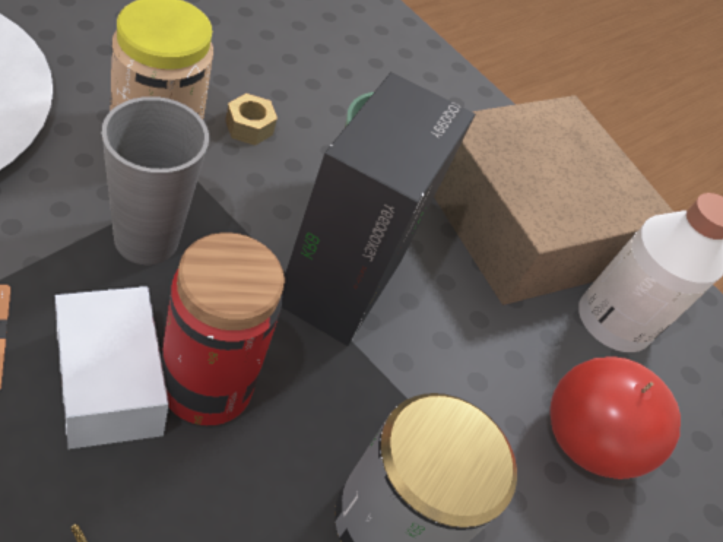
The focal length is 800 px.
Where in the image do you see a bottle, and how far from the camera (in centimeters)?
[659,273], 59.0 centimeters

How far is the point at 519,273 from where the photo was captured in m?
0.625

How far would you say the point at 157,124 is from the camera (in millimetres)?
543

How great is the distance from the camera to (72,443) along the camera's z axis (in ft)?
1.572

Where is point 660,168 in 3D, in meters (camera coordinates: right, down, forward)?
(0.739, -0.258, 2.127)

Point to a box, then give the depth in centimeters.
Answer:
[544, 197], 63.7 centimeters

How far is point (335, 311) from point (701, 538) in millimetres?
284

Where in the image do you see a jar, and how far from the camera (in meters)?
(219, 326), 0.426 meters

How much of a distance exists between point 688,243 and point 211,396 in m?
0.338

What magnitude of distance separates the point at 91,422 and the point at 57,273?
0.462 ft

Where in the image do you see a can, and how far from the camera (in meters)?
(424, 488), 0.417 meters

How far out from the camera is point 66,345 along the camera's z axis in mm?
476

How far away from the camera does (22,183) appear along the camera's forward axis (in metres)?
0.596

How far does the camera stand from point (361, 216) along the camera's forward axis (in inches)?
19.37

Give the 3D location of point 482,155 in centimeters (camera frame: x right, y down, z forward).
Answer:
(9.4, -9.1, 64.8)

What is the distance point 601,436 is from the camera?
53.5 centimetres

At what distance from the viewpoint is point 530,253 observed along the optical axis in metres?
0.609
